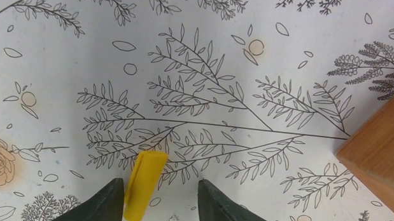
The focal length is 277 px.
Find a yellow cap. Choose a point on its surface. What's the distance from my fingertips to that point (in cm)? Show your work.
Where the fingertips would meet: pixel (159, 184), depth ~ 14.9 cm
Yellow cap: pixel (144, 185), depth ~ 14.8 cm
Forward = object depth - fingertip depth = 14.8 - 14.9 = -0.1 cm
Right of the fingertips ~ -0.8 cm
Down from the fingertips ~ 0.0 cm
Straight-line distance = sqrt(forward**2 + right**2 + down**2) = sqrt((-0.1)**2 + (-0.8)**2 + 0.0**2) = 0.8 cm
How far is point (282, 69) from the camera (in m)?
0.136
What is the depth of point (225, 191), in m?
0.154
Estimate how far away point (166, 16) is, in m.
0.131
